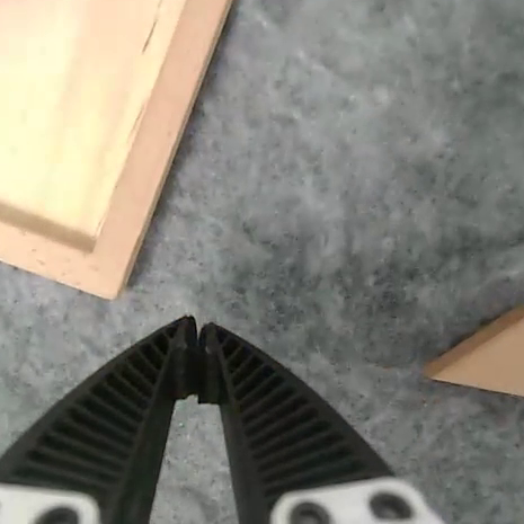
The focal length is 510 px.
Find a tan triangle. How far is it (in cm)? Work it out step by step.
Pixel: (513, 358)
Endpoints: (503, 392), (520, 307)
Apparent size = √((520 − 503)² + (392 − 307)²) = 87 px
Actual size ≈ 2.3 cm
Distance from the camera = focal length × actual size ÷ apparent size = 510 × 2.3 ÷ 87 = 13.5 cm
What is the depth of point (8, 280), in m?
0.138
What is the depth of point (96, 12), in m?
0.131
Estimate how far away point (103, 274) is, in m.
0.128
